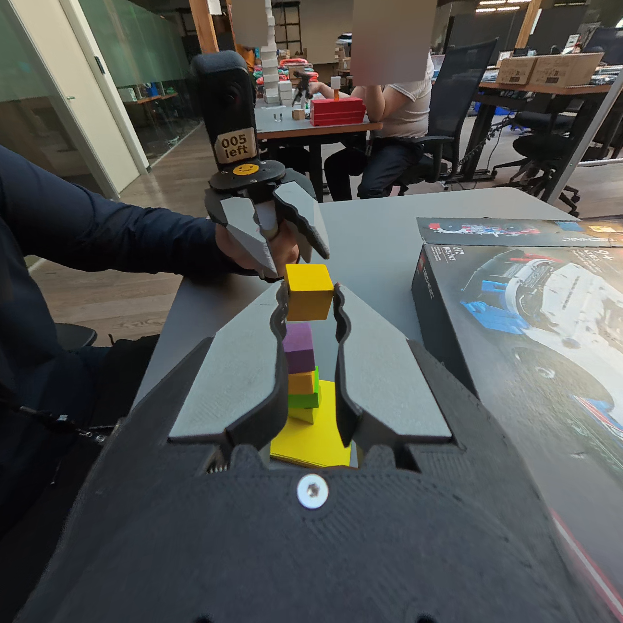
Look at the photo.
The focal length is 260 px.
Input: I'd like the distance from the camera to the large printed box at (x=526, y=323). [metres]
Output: Estimated at 0.233 metres.
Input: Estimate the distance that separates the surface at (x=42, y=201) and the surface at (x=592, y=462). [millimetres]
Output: I'd say 579 millimetres.
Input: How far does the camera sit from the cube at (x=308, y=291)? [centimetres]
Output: The cube at (x=308, y=291) sits about 14.3 centimetres away.
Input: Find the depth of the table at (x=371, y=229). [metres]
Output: Approximately 0.521 metres.
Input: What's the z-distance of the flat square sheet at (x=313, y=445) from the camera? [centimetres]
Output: That's 22.2 centimetres.
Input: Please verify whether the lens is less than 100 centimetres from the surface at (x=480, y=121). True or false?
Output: false
